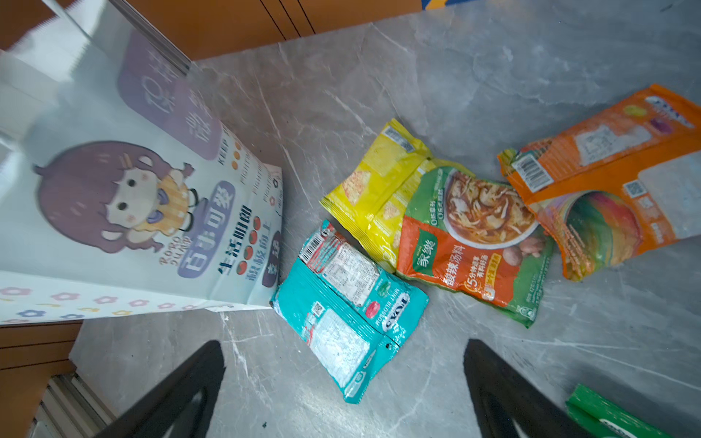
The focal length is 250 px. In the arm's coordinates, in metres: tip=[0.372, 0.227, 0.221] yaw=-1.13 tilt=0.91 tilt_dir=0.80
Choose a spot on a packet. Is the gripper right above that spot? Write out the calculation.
Packet: pixel (351, 309)
Where the gripper would land: (415, 327)
Offset right in the image: about -0.063 m
Offset up in the image: about 0.017 m
Image right, in the arm's axes = (cos(yaw), sin(yaw)) = (cos(-1.13), sin(-1.13)) = (0.427, -0.904)
Image up, in the arm's axes = (-sin(yaw), cos(yaw)) = (0.904, 0.427)
Move = offset right * image right + offset up * image up = -0.063 * (0.427, -0.904) + 0.017 * (0.904, 0.427) = (-0.012, 0.064) m
Goal = tip + move = (0.372, 0.227) + (-0.012, 0.064) = (0.360, 0.291) m
Length of the move = sqrt((-0.012)^2 + 0.064^2) = 0.065 m
Lined up (within 0.02 m)? 0.065 >= 0.02, so no
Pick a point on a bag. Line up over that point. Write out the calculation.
Bag: pixel (475, 247)
Where the gripper would land: (415, 327)
Offset right in the image: about 0.070 m
Offset up in the image: about 0.073 m
Image right, in the arm's axes = (cos(yaw), sin(yaw)) = (cos(-1.13), sin(-1.13)) = (0.427, -0.904)
Image up, in the arm's axes = (-sin(yaw), cos(yaw)) = (0.904, 0.427)
Move = offset right * image right + offset up * image up = 0.070 * (0.427, -0.904) + 0.073 * (0.904, 0.427) = (0.096, -0.032) m
Goal = tip + move = (0.372, 0.227) + (0.096, -0.032) = (0.468, 0.195) m
Length of the move = sqrt(0.096^2 + (-0.032)^2) = 0.101 m
Lined up before the move (within 0.02 m)? 0.101 >= 0.02, so no
